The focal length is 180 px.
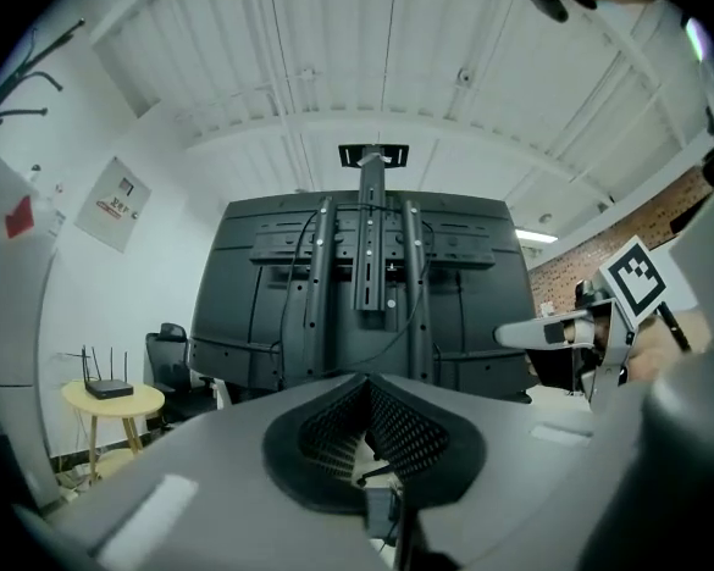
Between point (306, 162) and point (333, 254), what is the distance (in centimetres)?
189.8

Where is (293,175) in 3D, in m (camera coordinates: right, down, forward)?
(-0.753, -1.298, 1.920)

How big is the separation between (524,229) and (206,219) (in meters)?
4.200

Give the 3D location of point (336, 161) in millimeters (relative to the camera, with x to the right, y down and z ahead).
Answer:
(-231, -1332, 1754)

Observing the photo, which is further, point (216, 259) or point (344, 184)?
point (344, 184)

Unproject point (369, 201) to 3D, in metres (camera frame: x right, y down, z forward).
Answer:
(0.033, -0.232, 0.481)

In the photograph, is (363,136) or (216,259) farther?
(363,136)

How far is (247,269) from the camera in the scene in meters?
0.555

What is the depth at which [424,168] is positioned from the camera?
5.786 feet

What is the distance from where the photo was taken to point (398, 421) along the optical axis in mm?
75

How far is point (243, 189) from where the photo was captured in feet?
6.841

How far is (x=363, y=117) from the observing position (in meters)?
1.201

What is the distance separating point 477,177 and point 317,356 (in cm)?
248.4

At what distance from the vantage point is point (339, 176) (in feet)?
6.432

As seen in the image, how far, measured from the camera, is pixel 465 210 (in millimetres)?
567

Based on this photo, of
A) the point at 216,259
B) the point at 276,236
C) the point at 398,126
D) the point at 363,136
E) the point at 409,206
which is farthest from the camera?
the point at 363,136

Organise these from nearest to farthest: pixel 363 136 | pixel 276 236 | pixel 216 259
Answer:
1. pixel 276 236
2. pixel 216 259
3. pixel 363 136

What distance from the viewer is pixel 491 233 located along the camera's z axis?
0.529 meters

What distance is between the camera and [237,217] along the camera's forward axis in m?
0.638

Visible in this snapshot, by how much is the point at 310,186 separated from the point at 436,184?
5.068ft

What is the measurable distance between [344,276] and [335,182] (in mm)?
2011

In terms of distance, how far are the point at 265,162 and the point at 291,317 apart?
82.49 inches

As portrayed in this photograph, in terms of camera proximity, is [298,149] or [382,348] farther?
[298,149]
